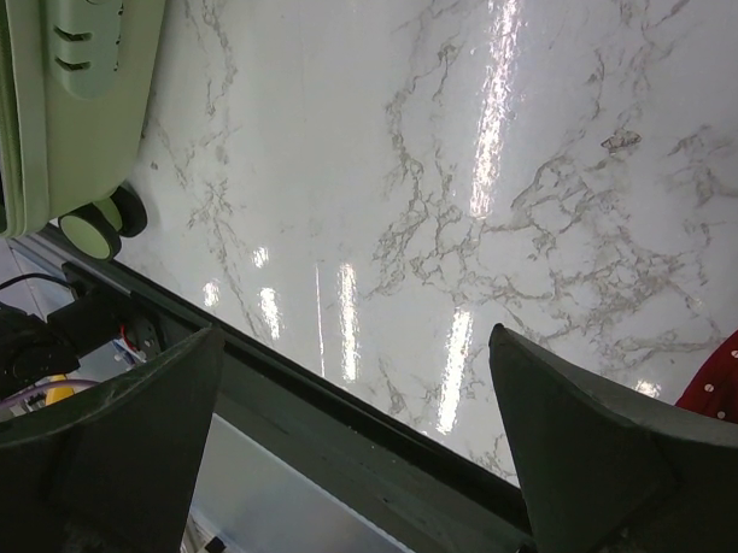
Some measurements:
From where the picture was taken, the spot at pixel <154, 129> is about 35.5 cm away.
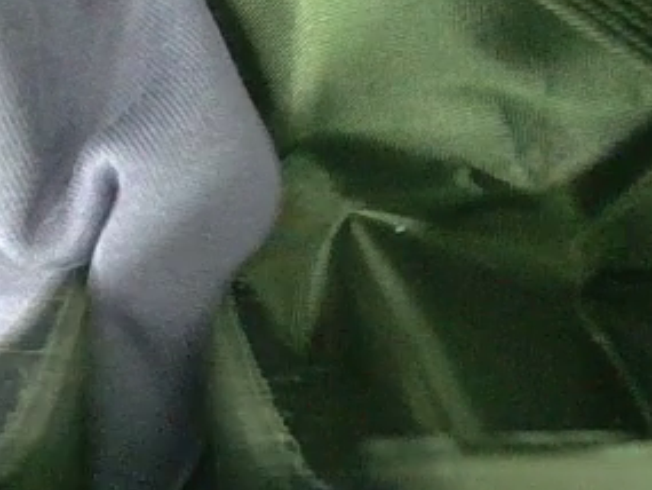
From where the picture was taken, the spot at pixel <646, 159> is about 13.6 cm away.
